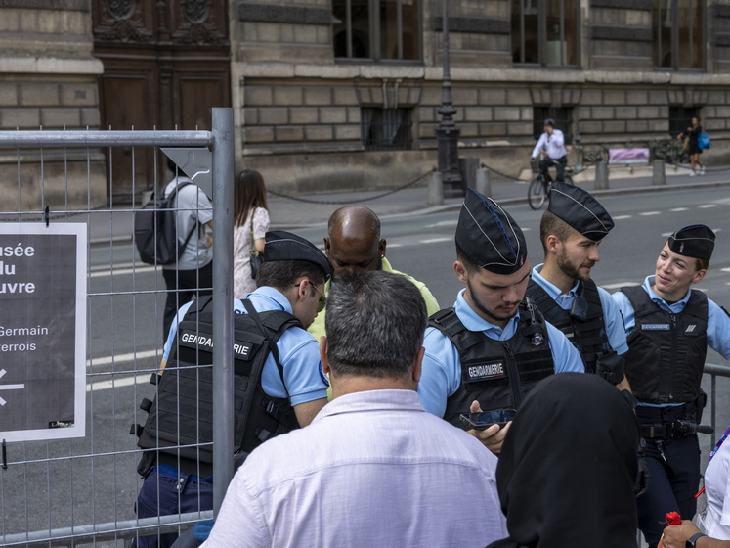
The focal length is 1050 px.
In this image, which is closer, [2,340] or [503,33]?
[2,340]

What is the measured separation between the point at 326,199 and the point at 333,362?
22.2 metres

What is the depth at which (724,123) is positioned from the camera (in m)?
35.7

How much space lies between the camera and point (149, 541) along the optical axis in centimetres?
358

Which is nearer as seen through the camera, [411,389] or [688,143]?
[411,389]

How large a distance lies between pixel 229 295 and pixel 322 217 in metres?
17.5

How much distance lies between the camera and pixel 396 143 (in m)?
28.1

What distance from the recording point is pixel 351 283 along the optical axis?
8.10 ft

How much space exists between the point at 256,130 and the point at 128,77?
3.15m

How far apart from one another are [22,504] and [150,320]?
496 cm

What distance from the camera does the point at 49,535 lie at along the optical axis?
129 inches

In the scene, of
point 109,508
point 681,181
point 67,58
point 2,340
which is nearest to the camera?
point 2,340

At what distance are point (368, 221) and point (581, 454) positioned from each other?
2.82 m

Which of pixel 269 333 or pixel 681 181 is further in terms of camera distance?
pixel 681 181

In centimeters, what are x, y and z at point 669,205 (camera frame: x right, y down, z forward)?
(622, -141, 2132)

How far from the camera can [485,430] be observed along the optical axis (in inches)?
122

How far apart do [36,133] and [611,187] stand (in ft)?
79.7

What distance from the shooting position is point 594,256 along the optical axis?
418 centimetres

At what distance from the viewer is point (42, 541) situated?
3.26 m

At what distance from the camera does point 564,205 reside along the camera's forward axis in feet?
14.0

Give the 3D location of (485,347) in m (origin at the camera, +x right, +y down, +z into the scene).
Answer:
(0.39, 0.24, 3.39)

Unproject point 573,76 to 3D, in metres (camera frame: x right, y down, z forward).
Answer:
(6.15, -5.82, 30.90)

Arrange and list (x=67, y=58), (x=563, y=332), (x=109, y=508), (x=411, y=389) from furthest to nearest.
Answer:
1. (x=67, y=58)
2. (x=109, y=508)
3. (x=563, y=332)
4. (x=411, y=389)
